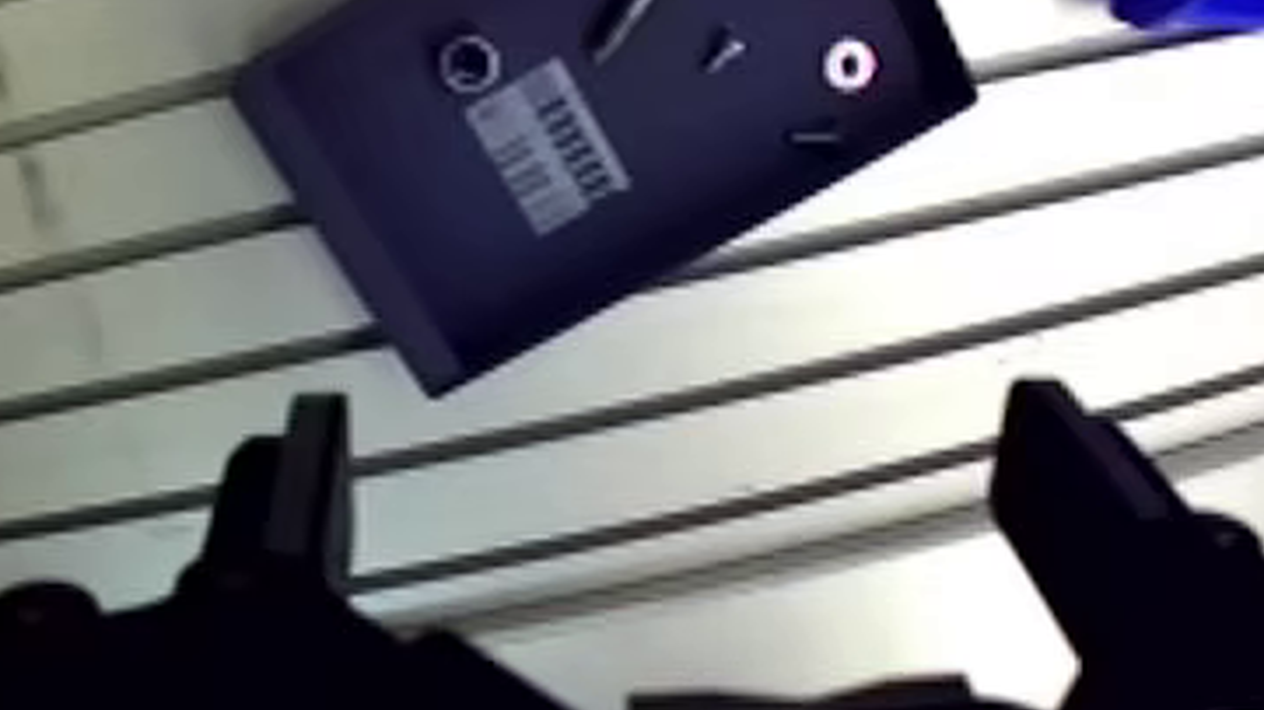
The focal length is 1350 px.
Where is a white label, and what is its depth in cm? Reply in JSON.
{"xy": [537, 134], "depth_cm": 44.1}
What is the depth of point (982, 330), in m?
0.477
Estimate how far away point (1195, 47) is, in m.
0.434
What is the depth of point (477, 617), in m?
0.514
